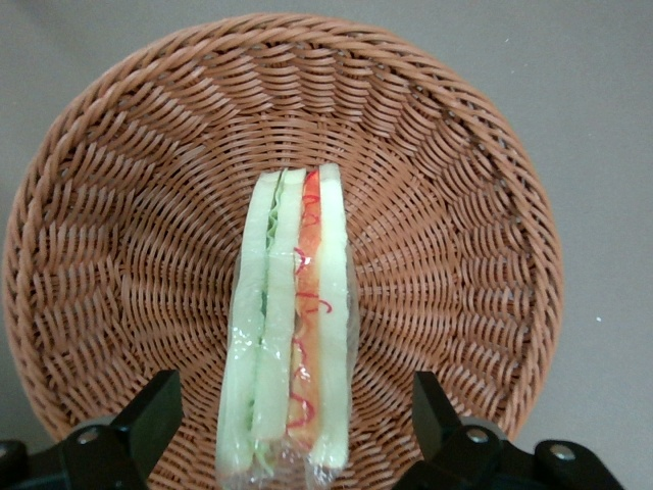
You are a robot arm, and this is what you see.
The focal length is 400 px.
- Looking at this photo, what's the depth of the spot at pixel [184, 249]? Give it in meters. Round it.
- ~0.25 meters.
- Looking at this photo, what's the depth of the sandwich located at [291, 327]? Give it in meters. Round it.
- ~0.16 meters.
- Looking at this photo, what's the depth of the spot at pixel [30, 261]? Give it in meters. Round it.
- ~0.20 meters.
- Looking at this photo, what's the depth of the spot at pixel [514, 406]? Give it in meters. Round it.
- ~0.22 meters.
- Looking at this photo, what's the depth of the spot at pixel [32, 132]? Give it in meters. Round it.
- ~0.24 meters.
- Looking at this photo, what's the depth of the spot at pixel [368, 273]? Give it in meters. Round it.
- ~0.25 meters.
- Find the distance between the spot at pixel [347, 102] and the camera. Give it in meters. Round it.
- ~0.22 meters.
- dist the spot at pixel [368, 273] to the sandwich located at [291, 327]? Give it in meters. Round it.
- ~0.09 meters.
